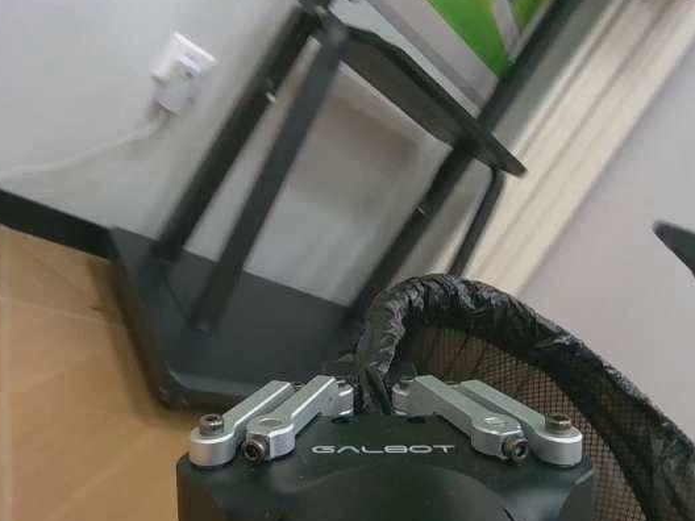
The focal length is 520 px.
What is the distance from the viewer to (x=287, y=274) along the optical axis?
4.076 feet

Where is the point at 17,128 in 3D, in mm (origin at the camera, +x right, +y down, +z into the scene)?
(-529, -212, 816)

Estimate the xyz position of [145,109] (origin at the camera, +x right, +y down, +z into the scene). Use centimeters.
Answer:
(-35.5, -26.5, 89.9)

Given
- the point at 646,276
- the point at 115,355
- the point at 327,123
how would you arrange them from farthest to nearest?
the point at 646,276
the point at 327,123
the point at 115,355

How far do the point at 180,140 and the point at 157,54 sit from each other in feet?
0.508

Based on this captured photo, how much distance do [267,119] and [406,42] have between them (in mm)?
343

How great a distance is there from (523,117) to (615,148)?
0.357 meters

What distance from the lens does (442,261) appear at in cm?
127.1

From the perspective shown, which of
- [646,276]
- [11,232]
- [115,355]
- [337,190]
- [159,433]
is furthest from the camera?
[646,276]

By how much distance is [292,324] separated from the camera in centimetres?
103.0

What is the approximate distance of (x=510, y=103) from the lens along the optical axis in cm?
117.2

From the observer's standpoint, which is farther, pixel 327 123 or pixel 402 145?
pixel 402 145

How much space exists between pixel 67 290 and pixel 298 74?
0.570 meters

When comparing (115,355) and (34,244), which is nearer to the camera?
(115,355)

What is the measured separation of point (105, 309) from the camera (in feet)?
2.760

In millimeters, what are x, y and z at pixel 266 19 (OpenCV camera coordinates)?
(-147, -438, 928)

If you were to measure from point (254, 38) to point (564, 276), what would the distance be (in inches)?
40.67

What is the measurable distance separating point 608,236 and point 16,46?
4.542 feet

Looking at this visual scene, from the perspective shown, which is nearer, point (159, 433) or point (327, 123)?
point (159, 433)

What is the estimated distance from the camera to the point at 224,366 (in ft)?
2.399

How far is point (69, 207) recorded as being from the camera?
35.92 inches

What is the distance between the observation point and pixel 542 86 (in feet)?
3.991

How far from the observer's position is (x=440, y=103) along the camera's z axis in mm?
851
